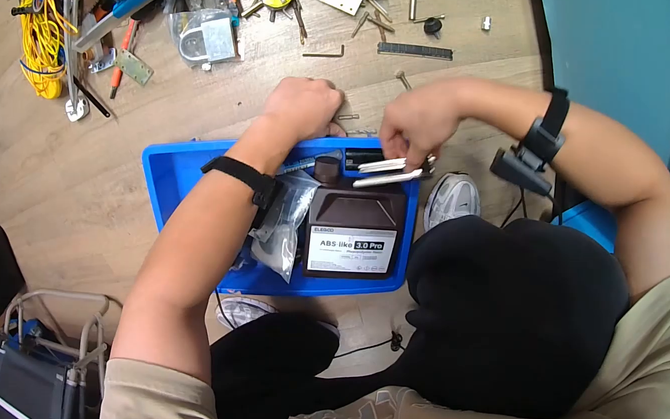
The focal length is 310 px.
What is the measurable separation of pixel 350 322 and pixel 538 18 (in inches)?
30.91

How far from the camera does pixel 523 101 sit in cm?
24.0

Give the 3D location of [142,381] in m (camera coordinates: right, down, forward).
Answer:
(-0.150, 0.144, 0.184)

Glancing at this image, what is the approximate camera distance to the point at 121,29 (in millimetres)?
377

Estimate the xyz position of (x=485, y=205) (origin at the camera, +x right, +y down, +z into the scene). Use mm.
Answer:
(313, -4, 589)

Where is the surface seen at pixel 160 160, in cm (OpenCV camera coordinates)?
(-29.4, -7.9, 45.5)

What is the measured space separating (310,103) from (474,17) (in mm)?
341

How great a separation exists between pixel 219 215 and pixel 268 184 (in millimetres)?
75

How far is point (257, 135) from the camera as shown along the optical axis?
0.34 meters

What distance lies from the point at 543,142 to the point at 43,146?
90.9 cm

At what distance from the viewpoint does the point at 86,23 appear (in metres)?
0.32

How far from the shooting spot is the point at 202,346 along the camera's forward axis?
0.24 m

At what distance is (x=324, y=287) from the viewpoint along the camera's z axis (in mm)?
572

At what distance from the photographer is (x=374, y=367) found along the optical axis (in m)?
0.82

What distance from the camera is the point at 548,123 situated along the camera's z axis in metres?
0.23

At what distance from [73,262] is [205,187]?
2.237ft

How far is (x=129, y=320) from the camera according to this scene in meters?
0.21

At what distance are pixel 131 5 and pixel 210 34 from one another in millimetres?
141
